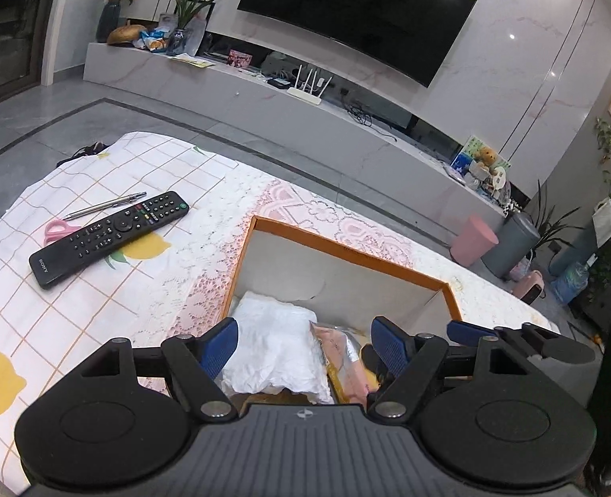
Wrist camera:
The estimated depth of the pen at [104, 205] from the camera is 31cm.
In this photo, of the grey bin at [510, 244] and the black remote at [109, 236], the one closer to the camera is the black remote.
Along the camera's viewing axis, the spot at pixel [261, 350] is 23cm out.
